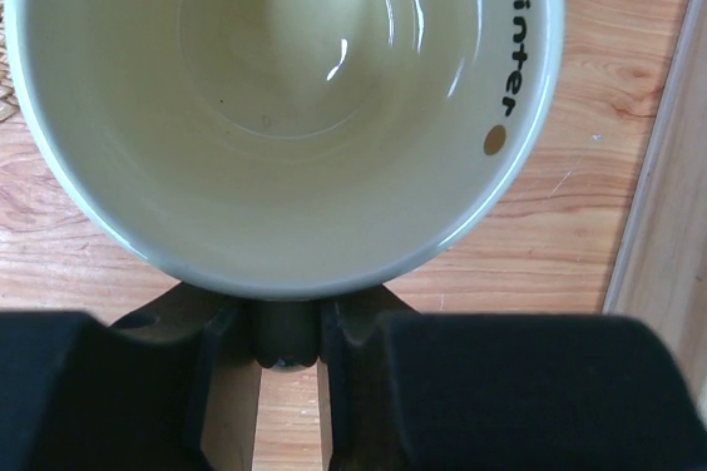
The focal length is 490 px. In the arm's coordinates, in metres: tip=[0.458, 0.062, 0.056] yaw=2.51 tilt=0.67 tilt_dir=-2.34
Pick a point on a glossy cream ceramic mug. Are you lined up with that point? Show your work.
Glossy cream ceramic mug: pixel (283, 73)
Going straight down, the gripper lands at: (291, 231)
Error right in the image ≈ -0.001 m
Error up in the image ≈ 0.047 m
Image right, in the arm's axes = (cos(yaw), sin(yaw)) = (cos(2.51), sin(2.51)) = (-0.807, 0.590)
Image up, in the arm's axes = (-sin(yaw), cos(yaw)) = (-0.590, -0.807)
Move = error right · image right + error up · image up = -0.001 · (-0.807, 0.590) + 0.047 · (-0.590, -0.807) = (-0.027, -0.039) m
New position = tip + move = (0.458, 0.062) + (-0.027, -0.039) = (0.431, 0.023) m
Length of the move = √((-0.027)² + (-0.039)²) = 0.047 m
Lined up (within 0.02 m)? 0.047 ≥ 0.02, so no
